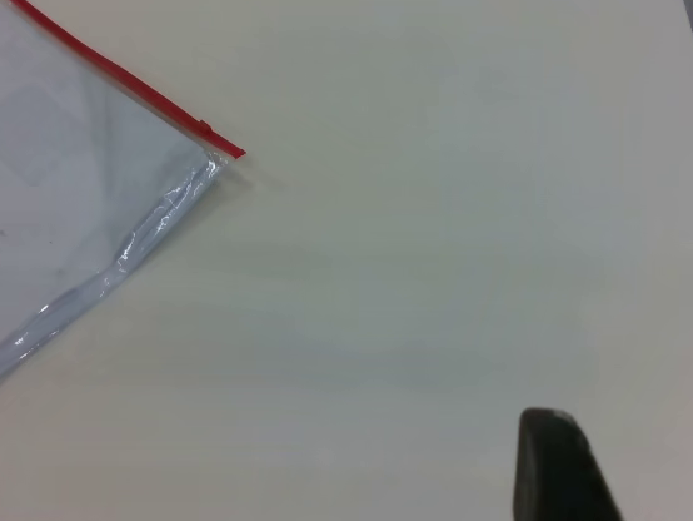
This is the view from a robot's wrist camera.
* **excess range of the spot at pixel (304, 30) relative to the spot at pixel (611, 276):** 12.4 centimeters
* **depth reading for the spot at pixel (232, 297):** 52.7 centimeters
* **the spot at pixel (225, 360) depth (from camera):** 50.3 centimeters
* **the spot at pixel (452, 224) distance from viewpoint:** 55.6 centimeters
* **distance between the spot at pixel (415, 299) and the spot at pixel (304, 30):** 27.5 centimeters
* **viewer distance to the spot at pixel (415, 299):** 52.5 centimeters
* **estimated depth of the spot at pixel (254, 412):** 48.5 centimeters
